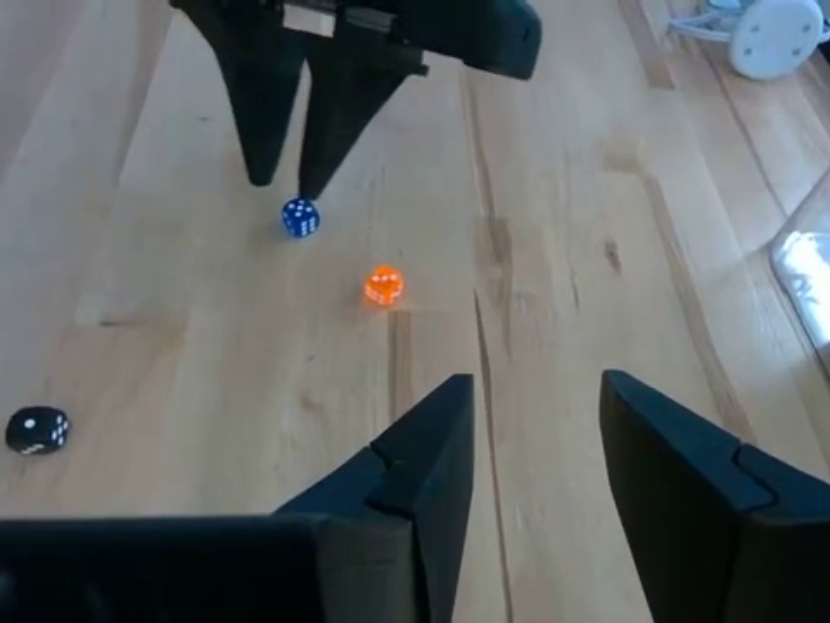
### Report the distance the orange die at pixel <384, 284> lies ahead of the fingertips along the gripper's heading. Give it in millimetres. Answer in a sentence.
The axial distance from the jaws to the orange die at pixel <384, 284> is 157 millimetres.

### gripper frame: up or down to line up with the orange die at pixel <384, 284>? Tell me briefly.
Move the gripper down.

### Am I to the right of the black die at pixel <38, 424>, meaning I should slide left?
yes

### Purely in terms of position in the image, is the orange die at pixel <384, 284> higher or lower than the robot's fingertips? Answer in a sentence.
In the image, the orange die at pixel <384, 284> appears higher than the robot's fingertips.

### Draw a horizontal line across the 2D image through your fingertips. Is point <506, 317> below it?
No.

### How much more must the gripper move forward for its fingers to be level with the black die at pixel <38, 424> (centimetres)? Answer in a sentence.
The fingertips would draw level with the black die at pixel <38, 424> after a forward move of 7.6 centimetres.

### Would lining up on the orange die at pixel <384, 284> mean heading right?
no

